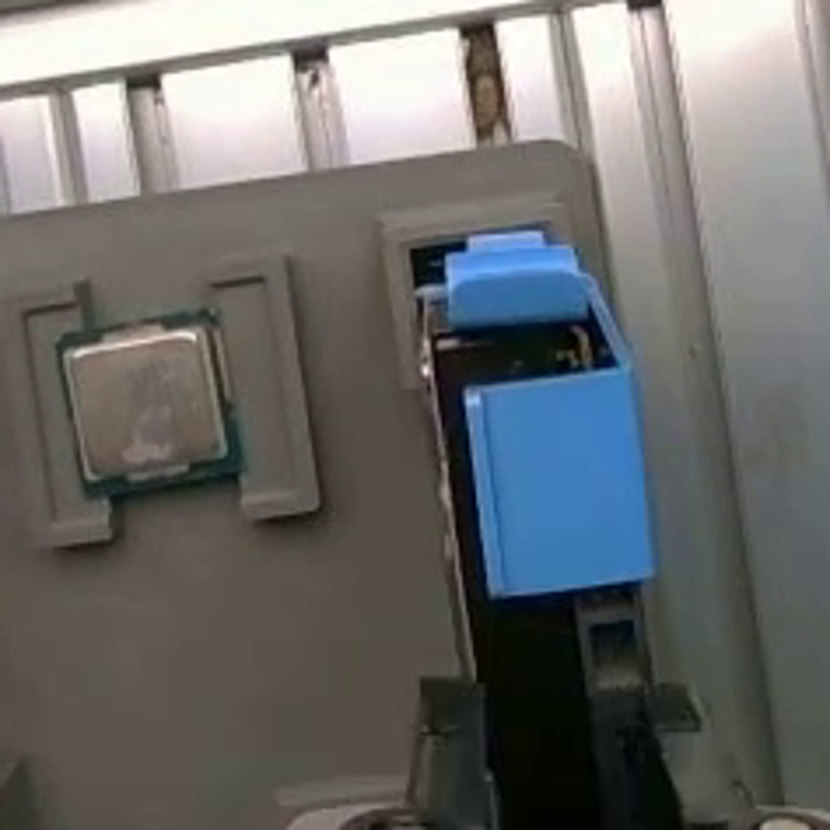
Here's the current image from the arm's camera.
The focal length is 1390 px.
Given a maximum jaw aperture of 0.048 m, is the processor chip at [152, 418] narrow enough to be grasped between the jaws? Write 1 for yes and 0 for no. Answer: 1
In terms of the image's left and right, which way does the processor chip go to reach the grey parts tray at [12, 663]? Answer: left
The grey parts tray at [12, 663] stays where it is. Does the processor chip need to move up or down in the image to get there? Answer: down
